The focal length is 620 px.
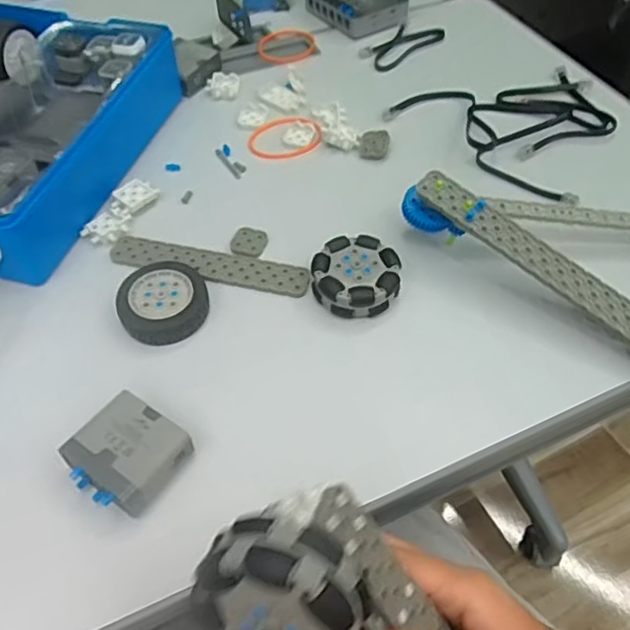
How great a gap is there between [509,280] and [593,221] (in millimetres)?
75

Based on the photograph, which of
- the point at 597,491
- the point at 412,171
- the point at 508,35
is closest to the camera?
the point at 412,171

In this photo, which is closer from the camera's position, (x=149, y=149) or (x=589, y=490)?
(x=149, y=149)

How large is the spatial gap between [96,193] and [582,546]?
0.876m

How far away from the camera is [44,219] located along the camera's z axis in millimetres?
432

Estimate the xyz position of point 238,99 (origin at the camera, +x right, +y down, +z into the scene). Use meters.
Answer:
(-0.072, -0.205, 0.586)

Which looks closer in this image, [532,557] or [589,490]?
[532,557]

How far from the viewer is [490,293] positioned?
44.2 centimetres

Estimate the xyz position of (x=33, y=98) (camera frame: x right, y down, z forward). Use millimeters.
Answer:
(-247, -190, 541)

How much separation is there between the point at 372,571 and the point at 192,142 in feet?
1.373

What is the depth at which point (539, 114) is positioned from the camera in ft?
1.808

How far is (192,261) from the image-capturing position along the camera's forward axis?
0.456 m

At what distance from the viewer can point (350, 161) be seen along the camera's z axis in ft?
1.737

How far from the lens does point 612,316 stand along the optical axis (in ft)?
1.306

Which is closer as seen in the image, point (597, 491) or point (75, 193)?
point (75, 193)

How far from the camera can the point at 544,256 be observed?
1.362 feet

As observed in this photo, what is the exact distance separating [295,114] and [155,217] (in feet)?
0.570

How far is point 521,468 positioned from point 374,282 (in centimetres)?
58.7

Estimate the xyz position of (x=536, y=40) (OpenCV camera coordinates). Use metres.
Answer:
(0.230, -0.285, 0.639)

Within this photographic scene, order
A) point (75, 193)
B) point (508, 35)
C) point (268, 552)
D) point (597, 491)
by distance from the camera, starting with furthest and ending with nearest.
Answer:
point (597, 491) → point (508, 35) → point (75, 193) → point (268, 552)

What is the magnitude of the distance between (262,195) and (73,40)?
0.749 feet

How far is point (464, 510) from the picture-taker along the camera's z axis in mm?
1078

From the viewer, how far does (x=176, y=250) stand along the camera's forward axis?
1.521 feet
